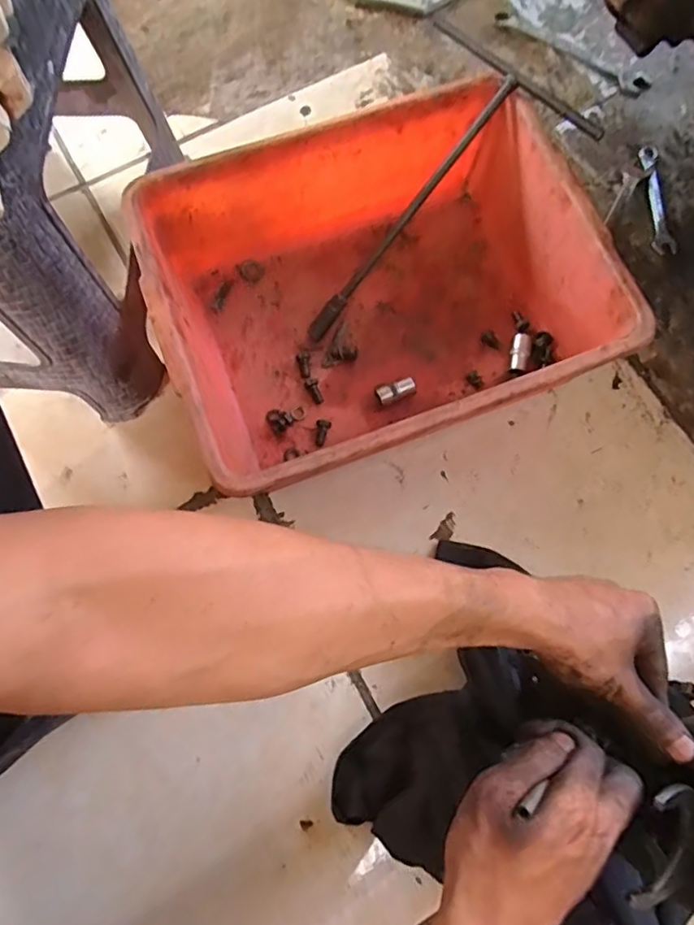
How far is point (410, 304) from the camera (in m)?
0.486
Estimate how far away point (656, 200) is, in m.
0.630
